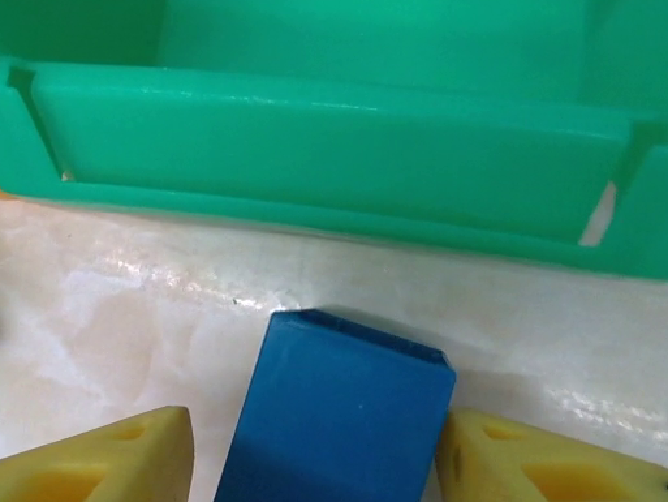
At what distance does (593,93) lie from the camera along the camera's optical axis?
10.4cm

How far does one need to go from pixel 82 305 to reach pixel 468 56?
110 mm

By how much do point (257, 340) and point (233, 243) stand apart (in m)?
0.024

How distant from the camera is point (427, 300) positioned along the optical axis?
11.3cm

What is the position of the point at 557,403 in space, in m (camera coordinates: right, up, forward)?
(0.046, -0.031, 0.107)

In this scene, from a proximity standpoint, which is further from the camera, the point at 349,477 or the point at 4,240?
the point at 4,240

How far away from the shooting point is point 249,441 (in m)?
0.084

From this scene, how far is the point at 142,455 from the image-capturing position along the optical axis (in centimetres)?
7.1

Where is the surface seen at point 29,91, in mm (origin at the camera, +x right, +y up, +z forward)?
(-46, 24, 74)

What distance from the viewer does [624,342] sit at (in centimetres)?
10.7

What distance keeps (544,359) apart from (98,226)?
0.359 feet

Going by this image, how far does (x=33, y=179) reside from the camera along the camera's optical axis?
0.288ft

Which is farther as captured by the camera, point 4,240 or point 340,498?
point 4,240

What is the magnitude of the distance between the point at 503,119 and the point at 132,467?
0.216ft

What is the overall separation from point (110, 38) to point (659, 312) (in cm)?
12.6

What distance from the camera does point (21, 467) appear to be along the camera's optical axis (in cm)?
6.7

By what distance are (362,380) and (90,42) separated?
8.2 cm

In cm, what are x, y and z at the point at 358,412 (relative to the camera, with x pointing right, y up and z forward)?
(0.4, -2.8, 8.8)

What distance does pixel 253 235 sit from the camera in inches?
4.76

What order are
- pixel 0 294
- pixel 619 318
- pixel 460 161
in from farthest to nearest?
pixel 0 294
pixel 619 318
pixel 460 161

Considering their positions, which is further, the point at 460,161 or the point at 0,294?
the point at 0,294

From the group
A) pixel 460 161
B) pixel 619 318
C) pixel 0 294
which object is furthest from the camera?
pixel 0 294

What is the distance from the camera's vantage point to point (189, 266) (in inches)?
4.82
